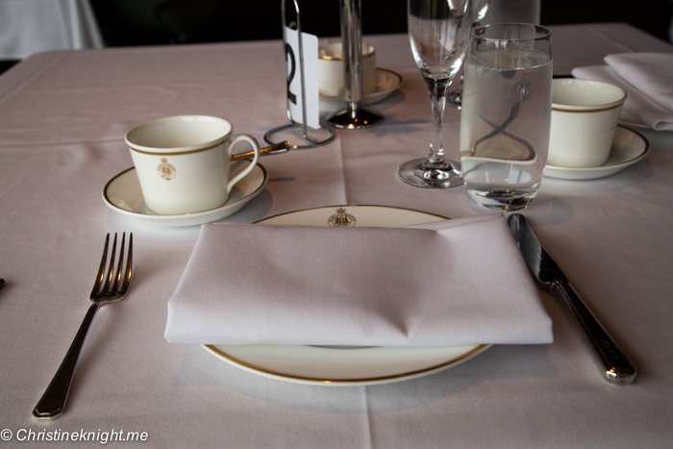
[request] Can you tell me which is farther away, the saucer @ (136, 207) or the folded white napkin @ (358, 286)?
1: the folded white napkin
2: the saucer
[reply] 2
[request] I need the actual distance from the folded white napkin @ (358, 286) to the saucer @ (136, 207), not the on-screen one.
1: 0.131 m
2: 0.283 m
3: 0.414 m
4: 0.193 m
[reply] 2
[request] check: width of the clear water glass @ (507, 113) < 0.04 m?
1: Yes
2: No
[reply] 2
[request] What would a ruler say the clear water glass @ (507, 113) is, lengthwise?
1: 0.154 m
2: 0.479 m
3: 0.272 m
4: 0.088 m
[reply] 1
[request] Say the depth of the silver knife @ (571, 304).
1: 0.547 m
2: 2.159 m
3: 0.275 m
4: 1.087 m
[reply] 1
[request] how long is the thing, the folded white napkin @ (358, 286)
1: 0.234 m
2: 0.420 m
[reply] 1
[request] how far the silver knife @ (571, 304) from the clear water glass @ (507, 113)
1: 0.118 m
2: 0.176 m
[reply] 2
